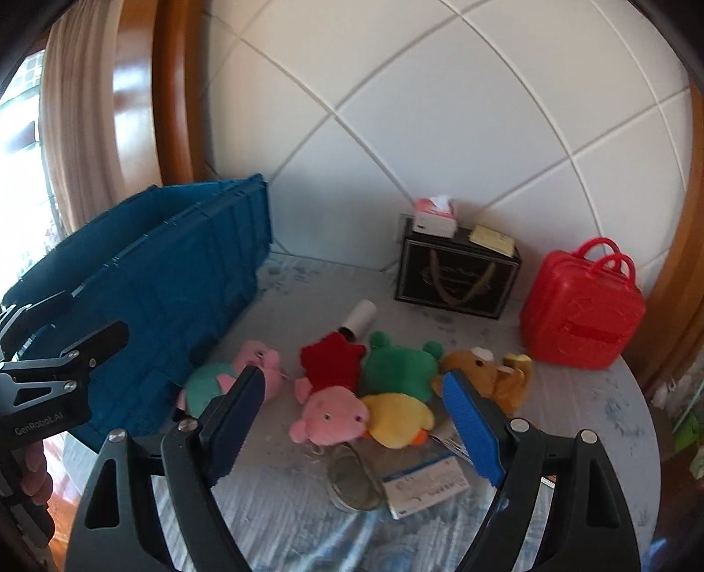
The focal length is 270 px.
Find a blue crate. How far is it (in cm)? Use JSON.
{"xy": [176, 282], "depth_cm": 33.1}
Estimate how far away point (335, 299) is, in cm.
66.8
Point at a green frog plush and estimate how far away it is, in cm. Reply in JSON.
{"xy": [401, 370], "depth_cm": 38.4}
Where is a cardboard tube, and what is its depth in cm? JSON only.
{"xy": [359, 319], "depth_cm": 56.2}
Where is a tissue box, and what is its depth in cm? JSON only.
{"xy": [434, 214], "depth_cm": 53.4}
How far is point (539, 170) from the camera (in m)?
0.485
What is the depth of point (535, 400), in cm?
42.2
